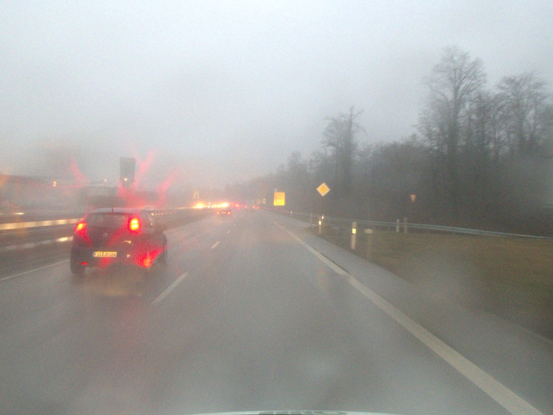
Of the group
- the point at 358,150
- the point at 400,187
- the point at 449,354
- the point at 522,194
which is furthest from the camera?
the point at 400,187

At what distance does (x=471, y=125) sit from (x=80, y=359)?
792 cm

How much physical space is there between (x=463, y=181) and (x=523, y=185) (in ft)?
7.87

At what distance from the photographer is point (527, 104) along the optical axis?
10.1 meters

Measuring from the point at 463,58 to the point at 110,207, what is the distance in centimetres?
710

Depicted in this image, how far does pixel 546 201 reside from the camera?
8739 mm

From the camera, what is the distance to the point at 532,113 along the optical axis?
1009cm

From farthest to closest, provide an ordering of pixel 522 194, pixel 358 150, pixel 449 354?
pixel 358 150 > pixel 522 194 > pixel 449 354

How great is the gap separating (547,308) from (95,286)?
305 inches

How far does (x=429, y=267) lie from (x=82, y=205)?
949 cm

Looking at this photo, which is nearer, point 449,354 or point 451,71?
point 449,354

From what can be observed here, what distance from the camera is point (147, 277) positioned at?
35.8ft

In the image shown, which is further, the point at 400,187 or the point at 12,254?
the point at 400,187

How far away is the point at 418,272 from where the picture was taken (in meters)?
13.5

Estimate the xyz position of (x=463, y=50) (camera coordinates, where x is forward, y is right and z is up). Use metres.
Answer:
(10.31, 3.45, 2.76)

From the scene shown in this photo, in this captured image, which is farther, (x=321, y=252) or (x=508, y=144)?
(x=321, y=252)

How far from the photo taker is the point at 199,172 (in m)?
67.3

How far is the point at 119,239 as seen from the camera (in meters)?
10.6

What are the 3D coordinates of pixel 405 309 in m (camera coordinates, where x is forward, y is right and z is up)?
(8.40, 1.94, -1.46)

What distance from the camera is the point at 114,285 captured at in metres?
10.4

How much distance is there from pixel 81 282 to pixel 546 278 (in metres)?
8.47

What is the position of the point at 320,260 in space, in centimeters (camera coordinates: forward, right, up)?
(3320, 264, -302)

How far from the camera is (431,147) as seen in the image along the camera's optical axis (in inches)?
413
